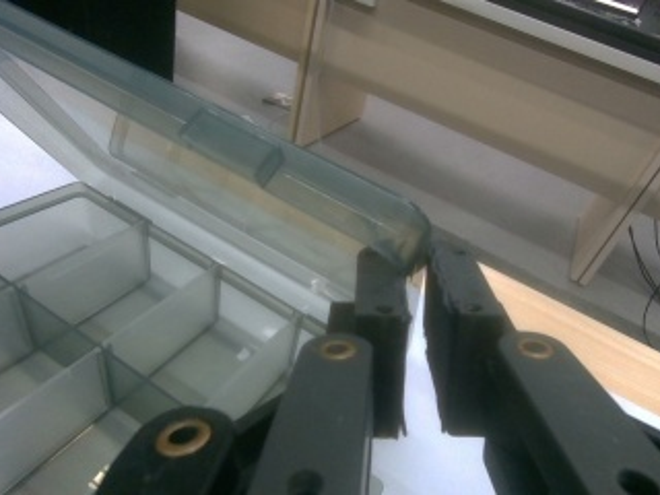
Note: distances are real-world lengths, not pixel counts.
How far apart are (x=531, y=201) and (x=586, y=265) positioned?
54.8 centimetres

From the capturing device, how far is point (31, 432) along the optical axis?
16.6 cm

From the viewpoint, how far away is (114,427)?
19.4cm

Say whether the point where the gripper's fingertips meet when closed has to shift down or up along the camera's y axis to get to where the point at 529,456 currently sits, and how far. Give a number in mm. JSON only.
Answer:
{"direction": "down", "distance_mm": 20}

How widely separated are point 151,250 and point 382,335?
200 millimetres

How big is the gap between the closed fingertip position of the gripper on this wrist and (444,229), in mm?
1572

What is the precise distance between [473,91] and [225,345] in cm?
141.6

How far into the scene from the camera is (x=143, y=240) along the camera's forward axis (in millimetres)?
239

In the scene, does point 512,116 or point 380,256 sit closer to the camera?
point 380,256

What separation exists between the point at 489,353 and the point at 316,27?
167.6cm

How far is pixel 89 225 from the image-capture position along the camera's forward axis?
26.1cm

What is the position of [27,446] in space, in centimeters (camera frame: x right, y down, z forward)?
(-10.6, 7.0, 16.8)

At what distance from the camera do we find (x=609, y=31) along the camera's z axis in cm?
98.2

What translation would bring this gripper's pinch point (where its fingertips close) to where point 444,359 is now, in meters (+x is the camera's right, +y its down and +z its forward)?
(0.001, 0.014, -0.033)

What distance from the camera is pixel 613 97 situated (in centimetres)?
122.6

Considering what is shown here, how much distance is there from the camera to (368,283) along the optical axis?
0.288 ft

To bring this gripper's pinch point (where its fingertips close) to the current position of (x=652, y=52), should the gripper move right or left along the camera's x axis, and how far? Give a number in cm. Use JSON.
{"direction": "right", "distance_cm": 70.1}

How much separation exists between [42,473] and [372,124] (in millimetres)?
2212

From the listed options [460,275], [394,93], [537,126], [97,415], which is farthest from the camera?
[394,93]

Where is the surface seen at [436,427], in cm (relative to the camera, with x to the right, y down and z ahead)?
(5.4, 9.2, 22.3)

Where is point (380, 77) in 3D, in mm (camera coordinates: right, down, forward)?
(180, -598, 1565)

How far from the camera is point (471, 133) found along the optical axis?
1.506 meters

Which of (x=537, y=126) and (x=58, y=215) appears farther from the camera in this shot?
(x=537, y=126)

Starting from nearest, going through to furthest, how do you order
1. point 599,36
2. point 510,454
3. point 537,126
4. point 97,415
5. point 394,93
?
point 510,454
point 97,415
point 599,36
point 537,126
point 394,93

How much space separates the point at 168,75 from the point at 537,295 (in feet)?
4.093

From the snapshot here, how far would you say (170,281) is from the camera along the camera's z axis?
0.257 m

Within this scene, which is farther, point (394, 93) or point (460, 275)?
point (394, 93)
